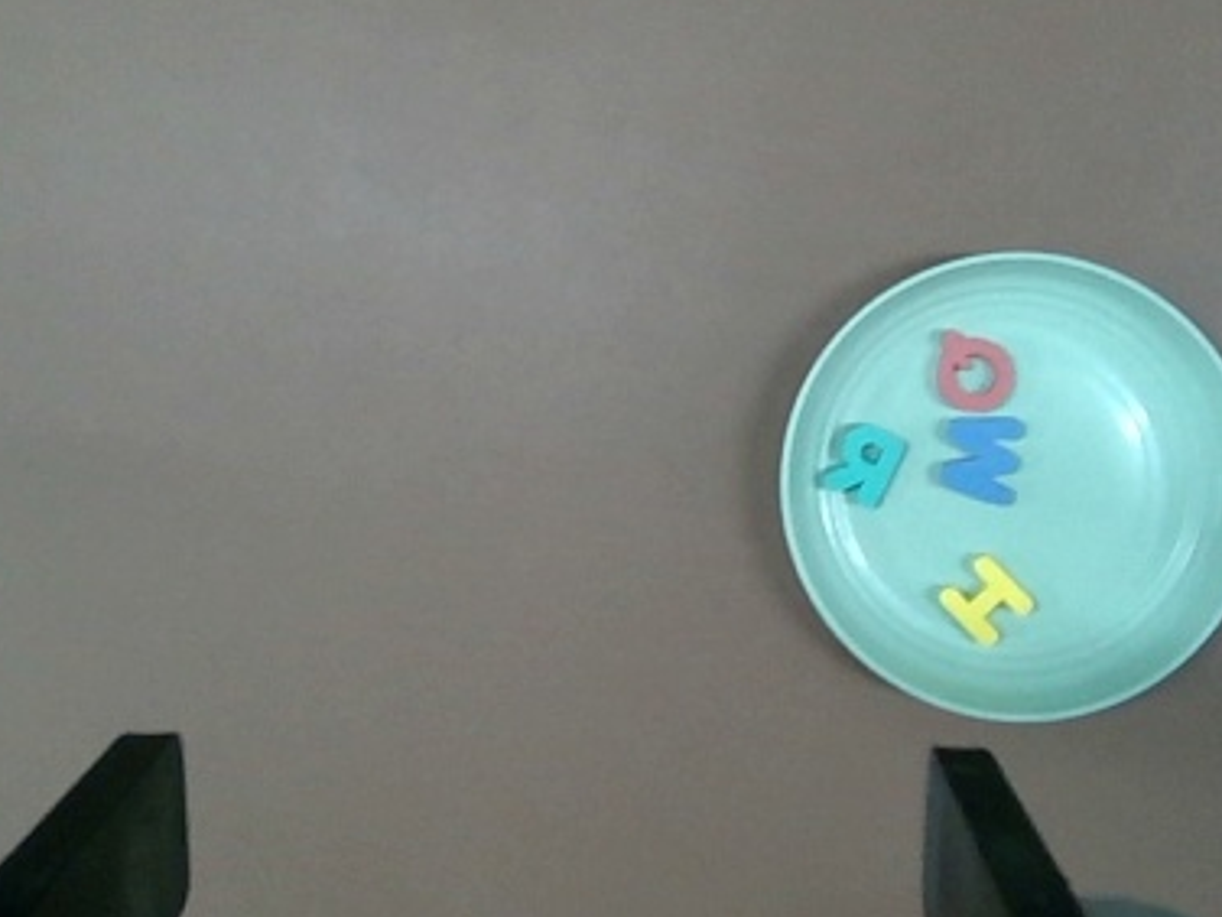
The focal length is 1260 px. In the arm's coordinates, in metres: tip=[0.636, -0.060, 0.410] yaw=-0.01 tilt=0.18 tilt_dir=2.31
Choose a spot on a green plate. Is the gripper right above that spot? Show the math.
Green plate: pixel (1022, 479)
Going straight down, the gripper lands at: (729, 506)
Gap right in the picture ≈ 0.130 m
Gap up in the picture ≈ 0.011 m
Picture right, in the arm's axes = (cos(yaw), sin(yaw)) = (cos(-0.01), sin(-0.01)) = (1.000, -0.010)
Picture up, in the arm's axes = (-sin(yaw), cos(yaw)) = (0.010, 1.000)
Move = gap right × picture right + gap up × picture up = 0.130 × (1.000, -0.010) + 0.011 × (0.010, 1.000) = (0.130, 0.010) m
Target = tip + move = (0.636, -0.060) + (0.130, 0.010) = (0.766, -0.050) m
Length of the move = √(0.130² + 0.010²) = 0.130 m
Lined up (within 0.02 m)? 0.130 ≥ 0.02, so no
